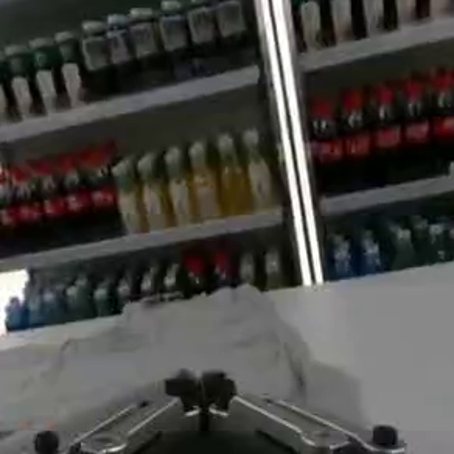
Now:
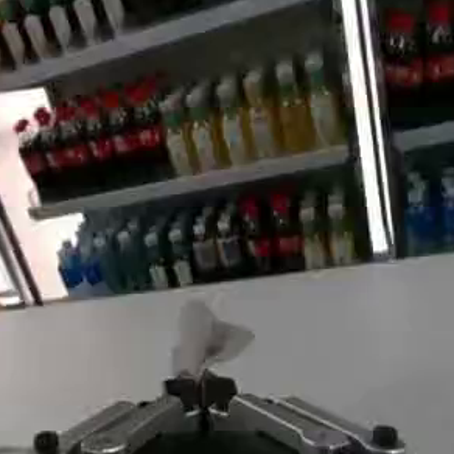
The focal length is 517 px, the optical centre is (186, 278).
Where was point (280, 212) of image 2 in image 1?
[222, 268]
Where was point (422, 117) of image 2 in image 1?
[343, 186]
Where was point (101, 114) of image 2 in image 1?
[56, 175]
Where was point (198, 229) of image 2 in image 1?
[145, 284]
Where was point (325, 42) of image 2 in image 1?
[260, 122]
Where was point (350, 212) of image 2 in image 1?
[285, 268]
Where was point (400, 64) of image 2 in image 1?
[324, 141]
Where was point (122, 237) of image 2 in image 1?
[71, 292]
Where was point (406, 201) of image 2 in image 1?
[333, 258]
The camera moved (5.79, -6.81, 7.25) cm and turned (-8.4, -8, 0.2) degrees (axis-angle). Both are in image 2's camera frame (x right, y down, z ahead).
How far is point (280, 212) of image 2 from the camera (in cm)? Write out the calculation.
Same point in image 1: (222, 268)
Lens distortion: small
With the camera's turn undone = (222, 268) rotated by (8.4, 8, -0.2) degrees = (297, 190)
Shift in y = 190 - 212 = -22 px
Pixels from centre = 190 - 278 = -88 px
Depth = (focal length · move down - pixels from centre · move ahead) / shift = (517 · (-6.81) - (-88) · 7.25) / (-22) = (-3520.77 - (-638)) / (-22) = -2882.77 / (-22) = 131.0 cm
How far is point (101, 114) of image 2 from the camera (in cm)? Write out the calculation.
Same point in image 1: (56, 175)
Lens distortion: small
With the camera's turn undone = (56, 175) rotated by (8.4, 8, -0.2) degrees = (127, 97)
Shift in x = 127 - 101 = 26 px
Pixels from centre = 127 - 186 = -59 px
Depth = (focal length · move right - pixels from centre · move ahead) / shift = (517 · 5.79 - (-59) · 7.25) / 26 = (2993.43 - (-427.75)) / 26 = 3421.18 / 26 = 131.6 cm
